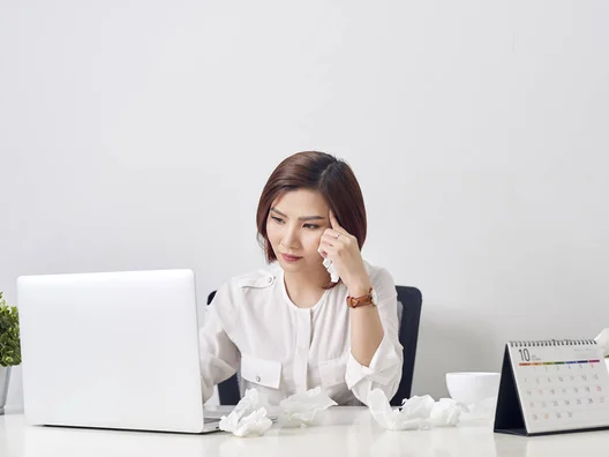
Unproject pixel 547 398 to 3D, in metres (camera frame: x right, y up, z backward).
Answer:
(0.35, -0.25, -1.21)

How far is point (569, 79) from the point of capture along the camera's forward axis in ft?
7.69

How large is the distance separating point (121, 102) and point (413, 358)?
1.26 metres

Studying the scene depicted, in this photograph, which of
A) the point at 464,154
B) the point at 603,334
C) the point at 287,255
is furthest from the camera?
the point at 464,154

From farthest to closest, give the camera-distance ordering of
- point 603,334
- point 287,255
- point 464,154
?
point 464,154 → point 287,255 → point 603,334

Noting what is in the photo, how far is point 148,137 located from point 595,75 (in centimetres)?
136

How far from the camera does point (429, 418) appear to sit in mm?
1328

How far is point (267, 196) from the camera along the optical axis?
6.80 ft

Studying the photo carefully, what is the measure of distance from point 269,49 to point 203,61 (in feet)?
0.72

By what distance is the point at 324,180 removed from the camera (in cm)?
202

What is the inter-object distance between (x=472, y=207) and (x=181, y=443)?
1414 mm

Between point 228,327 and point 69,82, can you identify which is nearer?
point 228,327

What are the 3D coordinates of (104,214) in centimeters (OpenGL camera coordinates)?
(-64, 5, -268)

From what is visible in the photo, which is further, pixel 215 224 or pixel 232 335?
pixel 215 224

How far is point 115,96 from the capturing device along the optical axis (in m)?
2.70

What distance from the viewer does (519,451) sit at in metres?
1.06

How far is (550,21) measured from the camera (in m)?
2.36

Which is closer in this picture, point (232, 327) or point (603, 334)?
point (603, 334)

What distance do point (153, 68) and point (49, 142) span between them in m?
0.43

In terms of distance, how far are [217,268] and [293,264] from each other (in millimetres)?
615

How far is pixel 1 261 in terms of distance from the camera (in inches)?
109

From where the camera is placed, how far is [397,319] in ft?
6.72

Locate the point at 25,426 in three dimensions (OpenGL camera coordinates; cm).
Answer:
(-50, -35, -150)
